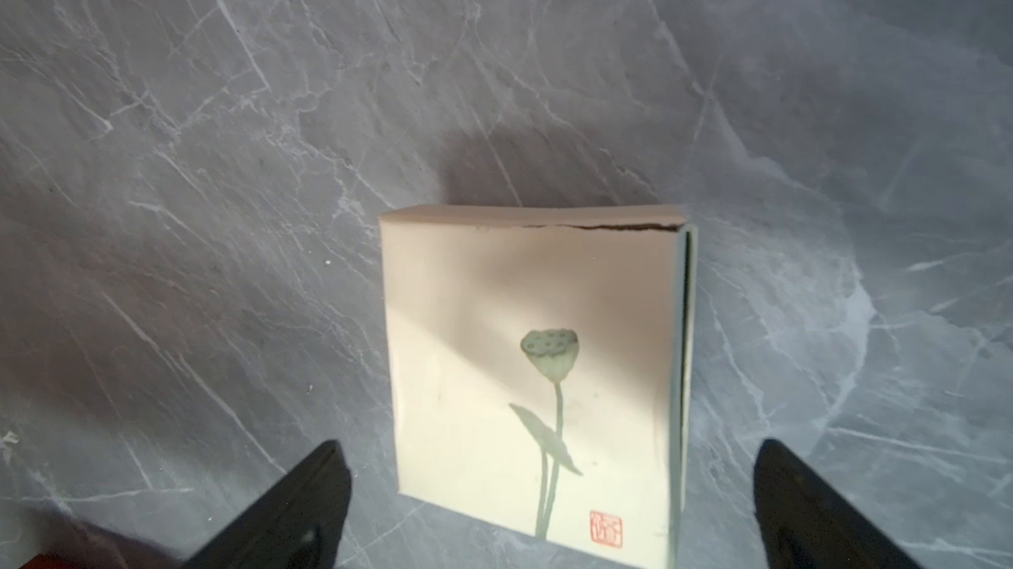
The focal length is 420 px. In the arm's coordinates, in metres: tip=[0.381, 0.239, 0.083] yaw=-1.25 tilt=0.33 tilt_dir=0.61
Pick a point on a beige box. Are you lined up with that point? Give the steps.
Beige box: pixel (539, 305)
Where the gripper would land: (560, 406)
Offset right in the picture ≈ -0.006 m
Offset up in the picture ≈ 0.026 m
Picture right, in the arm's axes = (cos(yaw), sin(yaw)) = (cos(-1.25), sin(-1.25)) = (0.315, -0.949)
Picture up, in the arm's axes = (-sin(yaw), cos(yaw)) = (0.949, 0.315)
Move = offset right · picture right + offset up · picture up = -0.006 · (0.315, -0.949) + 0.026 · (0.949, 0.315) = (0.023, 0.014) m
New position = tip + move = (0.381, 0.239) + (0.023, 0.014) = (0.404, 0.253) m
Distance to move = √(0.023² + 0.014²) = 0.027 m
Lined up (within 0.02 m)? 0.027 ≥ 0.02, so no
